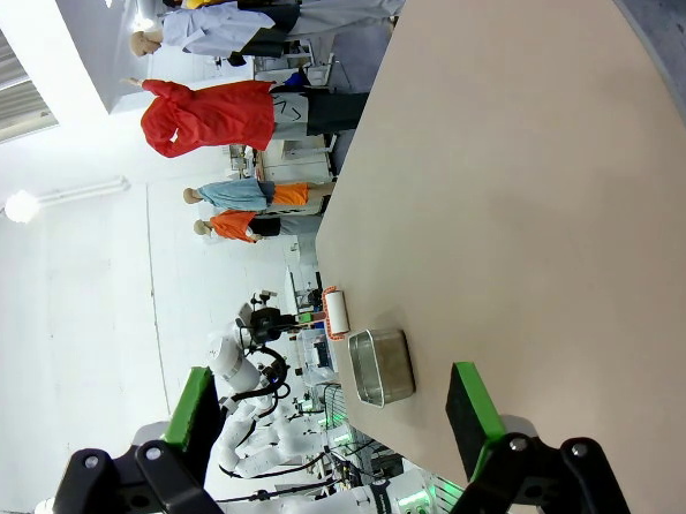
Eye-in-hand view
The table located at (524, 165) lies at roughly 0.31 metres from the camera.
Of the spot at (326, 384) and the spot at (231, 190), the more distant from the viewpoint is the spot at (231, 190).
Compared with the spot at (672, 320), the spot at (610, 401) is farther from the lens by 0.05 metres.
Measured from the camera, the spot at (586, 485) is 0.07 metres away.
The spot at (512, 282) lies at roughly 0.35 metres from the camera.
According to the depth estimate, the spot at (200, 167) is 5.45 metres from the camera.
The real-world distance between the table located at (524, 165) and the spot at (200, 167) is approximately 5.68 metres.
